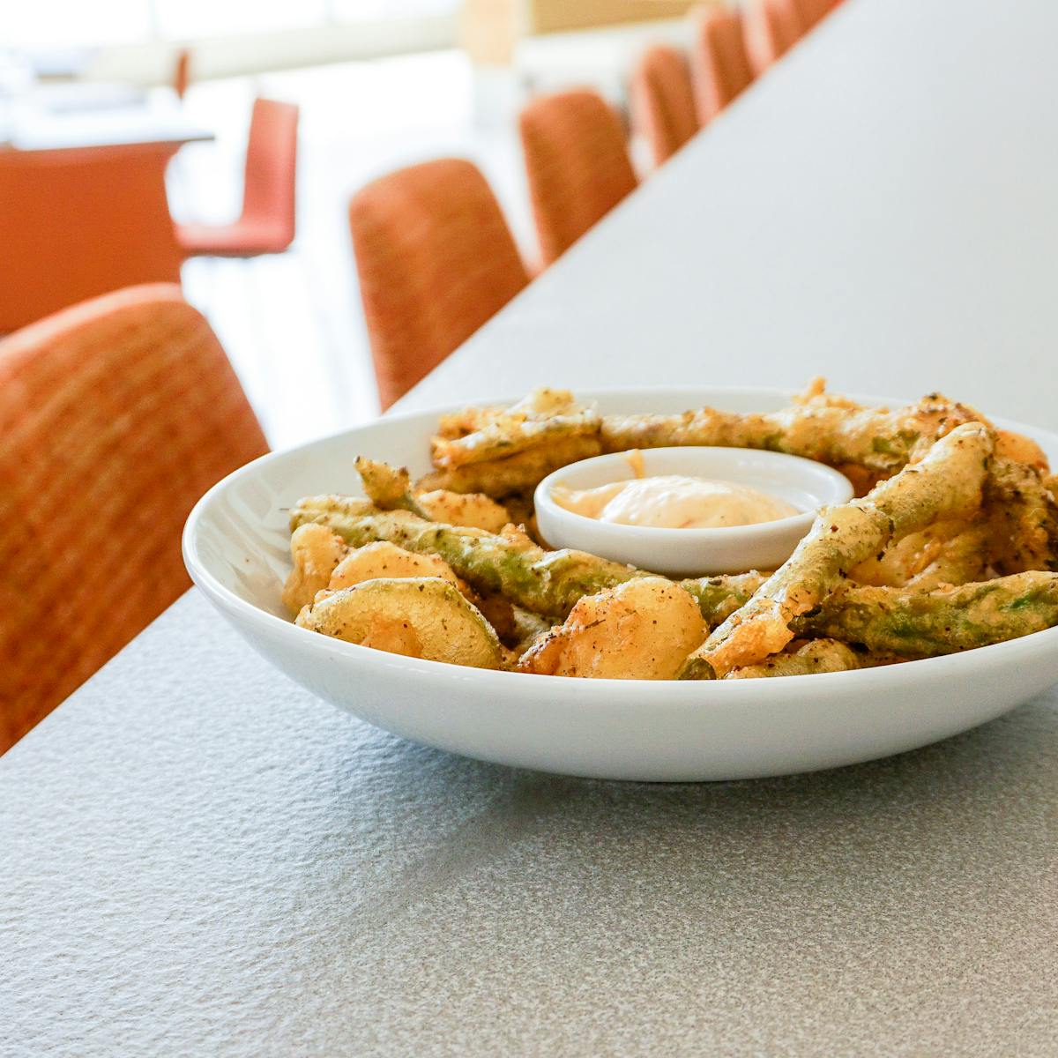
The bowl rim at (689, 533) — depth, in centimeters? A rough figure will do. around 51 centimeters
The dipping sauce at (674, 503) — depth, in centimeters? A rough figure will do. around 53 centimeters
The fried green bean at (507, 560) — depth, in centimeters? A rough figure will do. around 50 centimeters
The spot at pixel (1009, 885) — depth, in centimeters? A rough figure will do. around 45 centimeters
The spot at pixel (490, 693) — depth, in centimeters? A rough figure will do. around 44 centimeters
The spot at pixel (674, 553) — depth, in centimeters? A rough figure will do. around 51 centimeters
